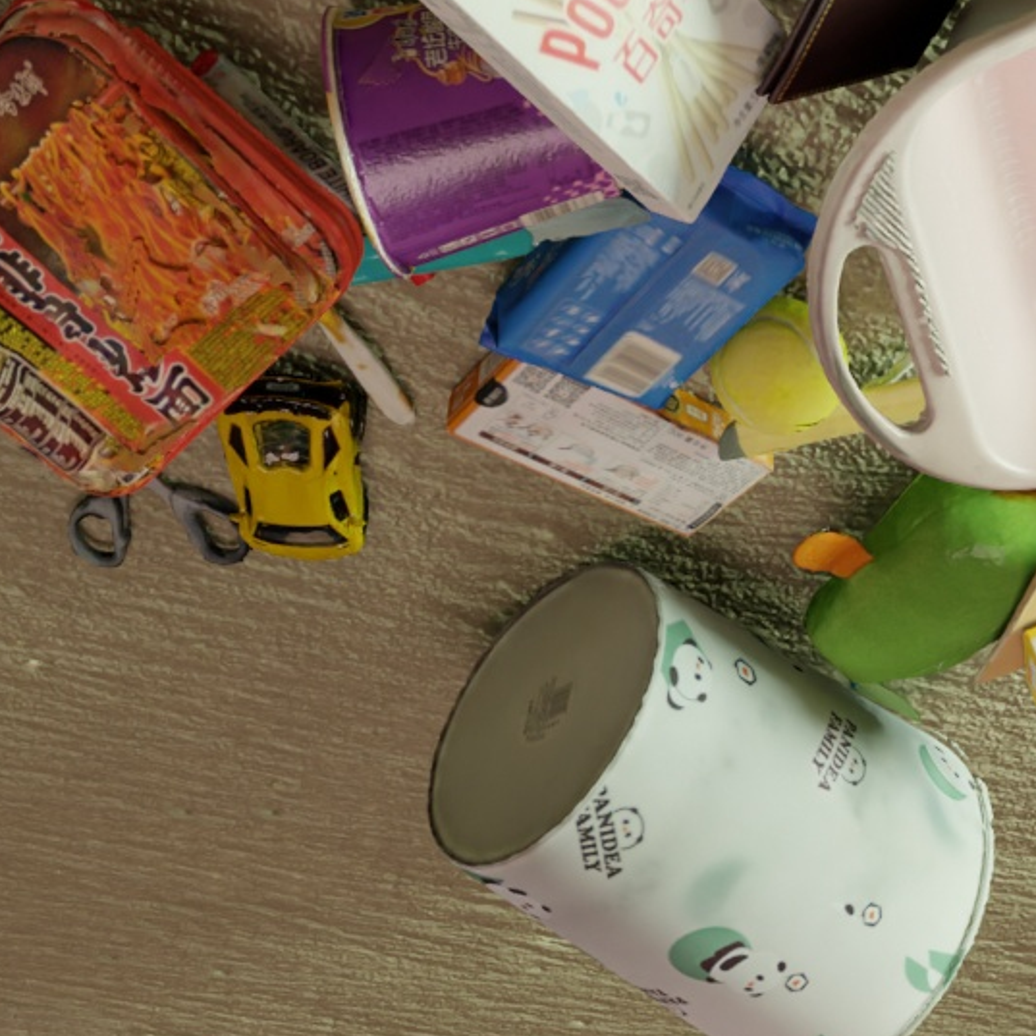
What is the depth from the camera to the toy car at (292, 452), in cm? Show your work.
Edge pixels: (292, 369), (292, 558)
True size across the view ≈ 9.7 cm
Size in pixels = 558 − 369 = 189 px
Focal length ≈ 1770 px
Depth = focal length × true size / size in pixels = 1770 × 9.7 / 189 = 90.8 cm
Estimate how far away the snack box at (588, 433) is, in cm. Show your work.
Edge pixels: (471, 367), (750, 488)
True size across the view ≈ 15.4 cm
Size in pixels = √((750 − 471)² + (488 − 367)²) = 304 px
Depth = focal length × true size / size in pixels = 1770 × 15.4 / 304 = 89.7 cm
